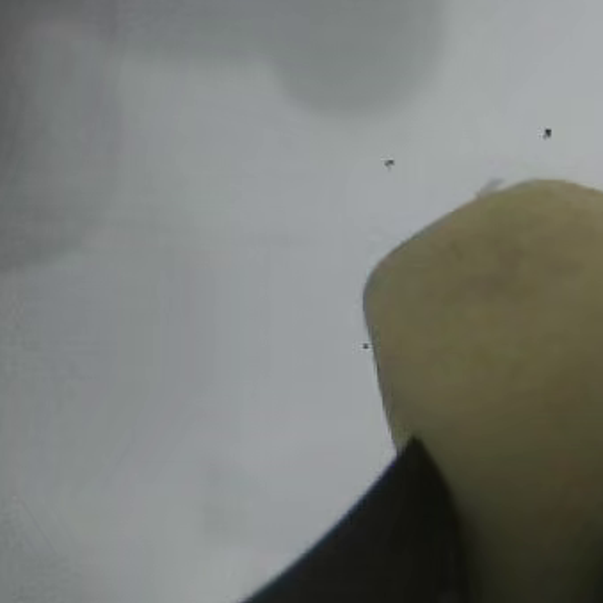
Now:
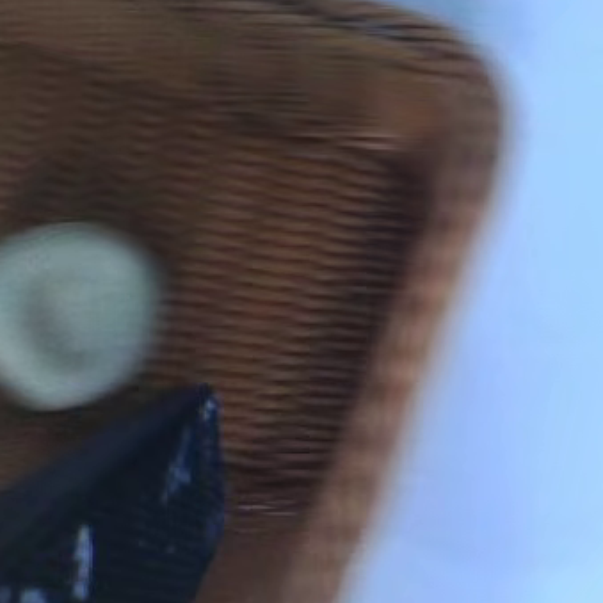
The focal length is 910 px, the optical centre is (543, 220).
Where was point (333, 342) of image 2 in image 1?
out of view
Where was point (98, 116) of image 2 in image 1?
out of view
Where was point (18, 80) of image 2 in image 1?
out of view
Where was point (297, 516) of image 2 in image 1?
out of view
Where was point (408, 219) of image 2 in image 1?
out of view
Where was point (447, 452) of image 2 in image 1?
out of view
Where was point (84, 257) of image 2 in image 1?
out of view
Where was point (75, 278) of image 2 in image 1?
out of view
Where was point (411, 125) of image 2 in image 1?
out of view
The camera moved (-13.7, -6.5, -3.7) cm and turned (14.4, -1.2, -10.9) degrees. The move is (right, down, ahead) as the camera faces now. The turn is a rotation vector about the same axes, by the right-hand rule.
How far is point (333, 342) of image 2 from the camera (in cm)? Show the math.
Same point in image 1: out of view, so can't triangulate
Depth ≈ 30.4 cm
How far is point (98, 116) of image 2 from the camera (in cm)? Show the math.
Same point in image 1: out of view, so can't triangulate
Depth ≈ 31.6 cm
